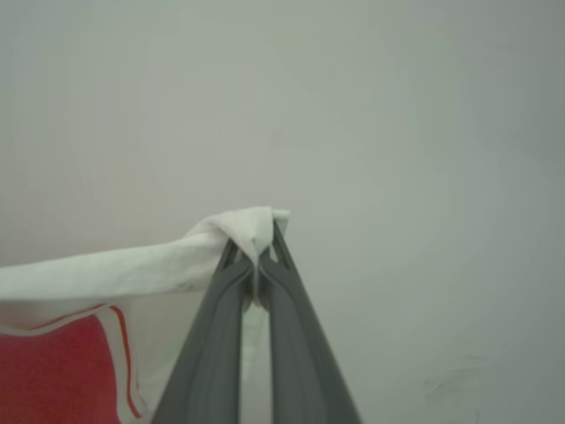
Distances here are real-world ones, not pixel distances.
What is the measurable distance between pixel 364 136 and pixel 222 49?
0.593 feet

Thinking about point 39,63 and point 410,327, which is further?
point 410,327

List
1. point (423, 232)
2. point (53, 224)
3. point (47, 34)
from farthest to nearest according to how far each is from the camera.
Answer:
point (423, 232) → point (53, 224) → point (47, 34)

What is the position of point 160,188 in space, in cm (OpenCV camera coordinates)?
(-14.0, -2.7, 32.0)

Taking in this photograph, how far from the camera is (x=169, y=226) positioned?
0.333 metres

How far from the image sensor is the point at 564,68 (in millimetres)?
324

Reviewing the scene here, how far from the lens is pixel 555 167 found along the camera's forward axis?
0.356m

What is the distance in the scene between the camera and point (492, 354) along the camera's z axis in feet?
1.469

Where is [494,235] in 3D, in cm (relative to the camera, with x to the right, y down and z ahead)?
(27.4, 3.1, 39.3)

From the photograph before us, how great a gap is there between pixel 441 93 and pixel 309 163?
0.158m

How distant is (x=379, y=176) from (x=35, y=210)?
1.344ft

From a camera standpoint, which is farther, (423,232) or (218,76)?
(423,232)

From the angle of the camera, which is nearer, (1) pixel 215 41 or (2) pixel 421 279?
(1) pixel 215 41

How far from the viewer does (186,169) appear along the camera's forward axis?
0.318 m

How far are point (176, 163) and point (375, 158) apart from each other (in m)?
0.230

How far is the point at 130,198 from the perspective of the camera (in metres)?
0.318

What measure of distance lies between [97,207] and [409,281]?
15.82 inches

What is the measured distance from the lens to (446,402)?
0.465m

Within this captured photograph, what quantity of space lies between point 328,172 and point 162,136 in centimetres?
19.4

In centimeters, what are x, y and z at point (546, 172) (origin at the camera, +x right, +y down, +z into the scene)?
(31.2, -4.7, 35.8)

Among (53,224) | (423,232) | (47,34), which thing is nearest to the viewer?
(47,34)

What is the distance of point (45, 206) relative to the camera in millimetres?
307

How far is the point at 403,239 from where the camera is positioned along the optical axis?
0.379m
